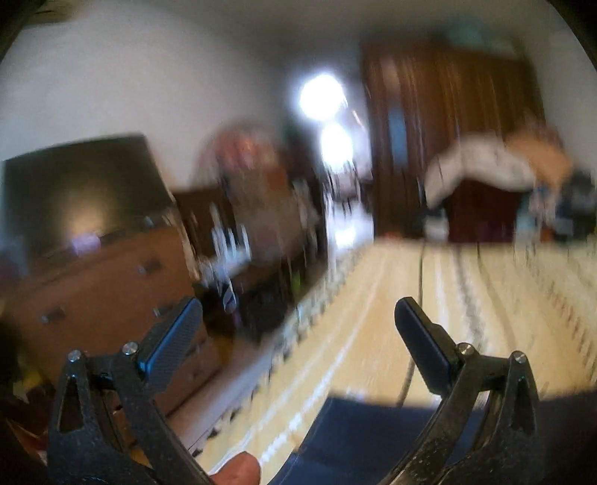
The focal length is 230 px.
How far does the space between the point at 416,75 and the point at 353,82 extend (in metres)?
0.839

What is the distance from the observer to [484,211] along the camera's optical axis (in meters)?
1.158

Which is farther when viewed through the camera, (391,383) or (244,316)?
(244,316)

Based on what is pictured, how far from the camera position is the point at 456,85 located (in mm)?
1331

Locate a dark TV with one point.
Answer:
(75, 194)

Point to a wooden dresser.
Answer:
(97,291)

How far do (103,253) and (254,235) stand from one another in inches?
38.69

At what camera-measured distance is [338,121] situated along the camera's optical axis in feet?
7.960

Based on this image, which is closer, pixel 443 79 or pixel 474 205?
pixel 474 205

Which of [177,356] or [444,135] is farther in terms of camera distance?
[444,135]

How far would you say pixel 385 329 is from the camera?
555 mm

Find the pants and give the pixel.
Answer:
(373, 440)

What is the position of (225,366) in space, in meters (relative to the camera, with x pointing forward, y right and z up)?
(1.049, -0.371, -0.687)

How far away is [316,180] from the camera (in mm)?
2156

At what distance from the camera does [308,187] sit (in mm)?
2176

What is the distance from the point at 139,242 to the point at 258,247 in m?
0.842

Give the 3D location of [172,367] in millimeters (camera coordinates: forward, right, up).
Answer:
(68, -47, -49)

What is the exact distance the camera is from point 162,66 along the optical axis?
3.635 ft

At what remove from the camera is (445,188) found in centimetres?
130.3

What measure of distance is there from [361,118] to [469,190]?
1531 mm
